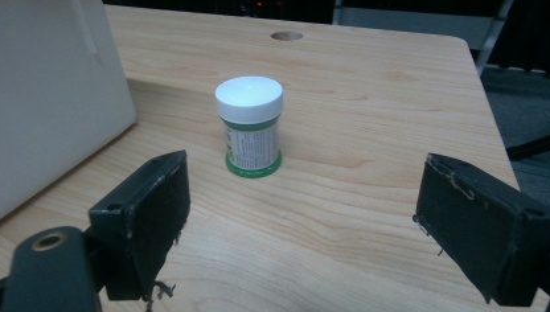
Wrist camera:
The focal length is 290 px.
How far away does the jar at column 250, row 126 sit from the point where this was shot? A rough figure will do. It's 17 centimeters away.
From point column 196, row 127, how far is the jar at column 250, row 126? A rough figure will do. Approximately 9 centimeters.
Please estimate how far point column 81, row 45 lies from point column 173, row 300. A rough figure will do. 16 centimeters or so.
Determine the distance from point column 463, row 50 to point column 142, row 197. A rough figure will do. Just about 45 centimeters.
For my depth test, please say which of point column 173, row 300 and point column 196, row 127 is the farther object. I'd go with point column 196, row 127.
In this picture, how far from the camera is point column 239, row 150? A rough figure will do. That's 18 centimeters.
